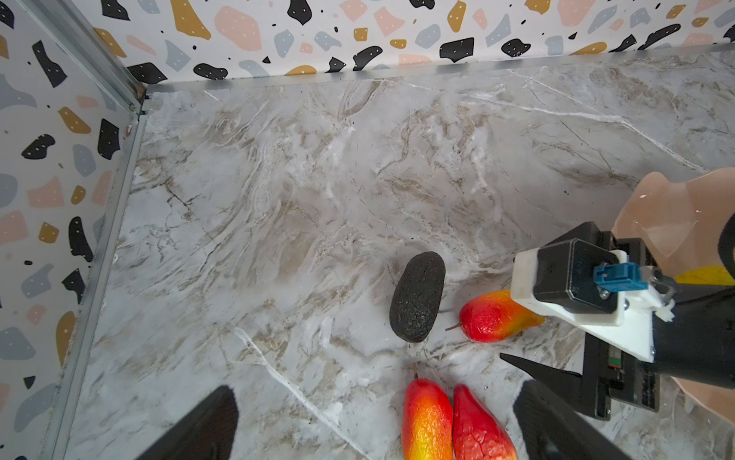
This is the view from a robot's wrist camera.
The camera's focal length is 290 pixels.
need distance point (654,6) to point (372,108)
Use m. Estimated: 0.463 metres.
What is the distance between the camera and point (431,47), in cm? I'd say 46.8 centimetres.
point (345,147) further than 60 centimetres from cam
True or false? False
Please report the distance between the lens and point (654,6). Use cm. Approximately 43.7 centimetres.
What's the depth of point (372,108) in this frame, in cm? I'd estimate 43.2 centimetres.
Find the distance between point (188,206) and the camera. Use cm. Approximately 37.6 centimetres.
